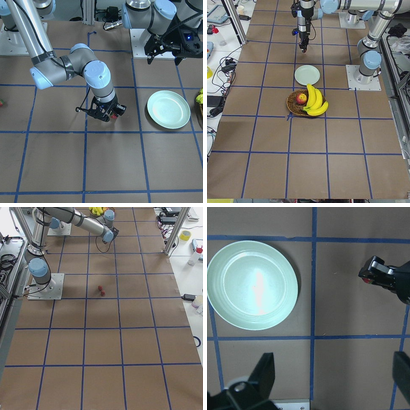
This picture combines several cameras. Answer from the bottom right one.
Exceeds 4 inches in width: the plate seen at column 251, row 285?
Yes

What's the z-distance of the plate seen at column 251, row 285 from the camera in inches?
17.6 inches.

